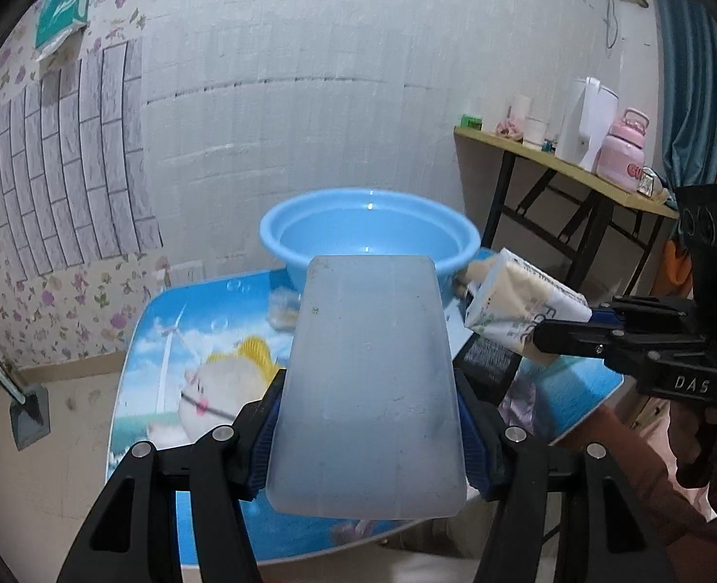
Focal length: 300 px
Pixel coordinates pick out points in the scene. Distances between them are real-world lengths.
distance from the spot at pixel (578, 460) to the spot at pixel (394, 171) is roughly 34.1in
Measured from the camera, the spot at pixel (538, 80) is 29.3in away.
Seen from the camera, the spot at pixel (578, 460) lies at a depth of 2.3in.
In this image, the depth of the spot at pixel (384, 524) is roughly 6.0in.
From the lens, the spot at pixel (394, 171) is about 32.4in away.
